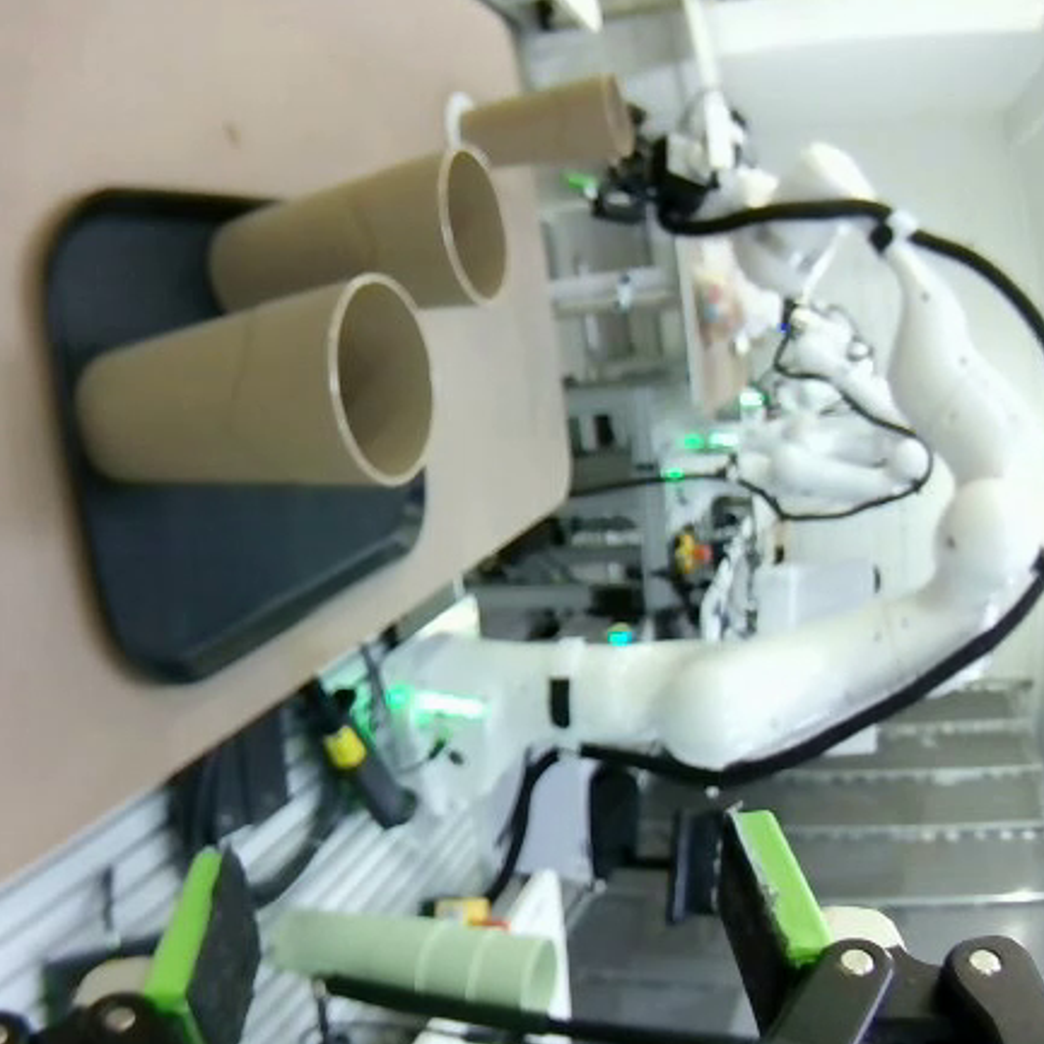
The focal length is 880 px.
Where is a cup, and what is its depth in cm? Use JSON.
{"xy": [300, 389], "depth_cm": 32.4}
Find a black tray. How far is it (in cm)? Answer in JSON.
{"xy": [208, 570], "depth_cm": 48.8}
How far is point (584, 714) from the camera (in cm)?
90.3
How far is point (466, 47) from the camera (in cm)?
84.0
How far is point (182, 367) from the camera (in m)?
0.361
